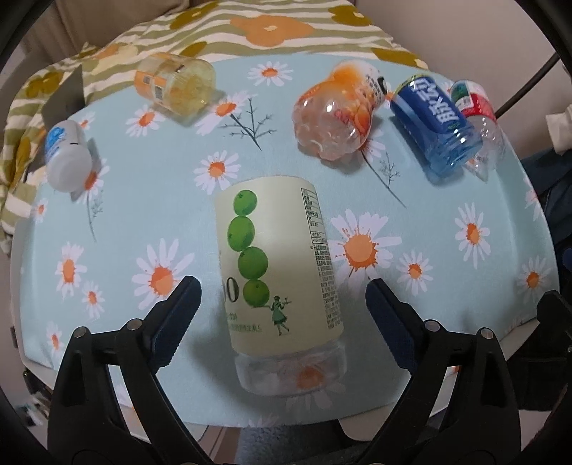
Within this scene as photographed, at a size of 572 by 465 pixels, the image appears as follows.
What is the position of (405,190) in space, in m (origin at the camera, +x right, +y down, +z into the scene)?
(0.108, -0.025, 0.176)

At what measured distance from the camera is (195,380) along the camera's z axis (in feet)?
0.403

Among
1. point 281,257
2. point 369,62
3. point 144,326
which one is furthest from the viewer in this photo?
point 369,62

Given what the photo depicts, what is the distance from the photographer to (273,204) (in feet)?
0.337

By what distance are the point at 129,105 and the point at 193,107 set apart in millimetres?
121

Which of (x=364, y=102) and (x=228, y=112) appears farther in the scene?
(x=228, y=112)

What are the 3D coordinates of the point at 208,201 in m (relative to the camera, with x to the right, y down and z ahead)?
(-0.061, -0.014, 0.168)

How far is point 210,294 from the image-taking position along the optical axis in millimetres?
146

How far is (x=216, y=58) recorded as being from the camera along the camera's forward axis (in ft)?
1.500

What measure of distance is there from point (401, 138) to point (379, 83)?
6.6 centimetres

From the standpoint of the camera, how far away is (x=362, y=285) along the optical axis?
15.0 cm

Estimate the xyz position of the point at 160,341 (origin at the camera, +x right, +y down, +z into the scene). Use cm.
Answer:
(-4.7, 4.7, 6.5)

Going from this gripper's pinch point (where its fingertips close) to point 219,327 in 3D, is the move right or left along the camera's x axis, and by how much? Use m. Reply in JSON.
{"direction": "left", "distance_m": 0.046}

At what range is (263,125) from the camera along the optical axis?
0.193 metres

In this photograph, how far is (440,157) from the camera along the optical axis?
15.2 cm

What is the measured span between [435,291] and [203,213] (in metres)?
0.203

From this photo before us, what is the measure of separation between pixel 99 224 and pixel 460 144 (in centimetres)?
33.9

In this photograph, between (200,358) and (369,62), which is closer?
(200,358)

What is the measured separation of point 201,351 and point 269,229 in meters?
0.111

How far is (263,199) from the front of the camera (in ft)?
0.338

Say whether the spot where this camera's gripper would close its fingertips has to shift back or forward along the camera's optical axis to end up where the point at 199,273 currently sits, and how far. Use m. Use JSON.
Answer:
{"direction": "forward", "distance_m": 0.020}

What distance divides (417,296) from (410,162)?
0.410 ft

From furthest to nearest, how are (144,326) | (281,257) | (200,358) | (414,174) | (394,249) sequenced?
(414,174) > (394,249) > (200,358) > (281,257) > (144,326)

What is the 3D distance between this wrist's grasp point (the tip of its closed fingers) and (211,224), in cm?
7.1

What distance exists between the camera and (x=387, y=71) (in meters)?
0.236

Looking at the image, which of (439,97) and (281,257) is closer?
(281,257)

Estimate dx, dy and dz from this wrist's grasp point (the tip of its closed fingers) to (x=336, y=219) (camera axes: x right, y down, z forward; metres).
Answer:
(0.040, -0.035, 0.035)
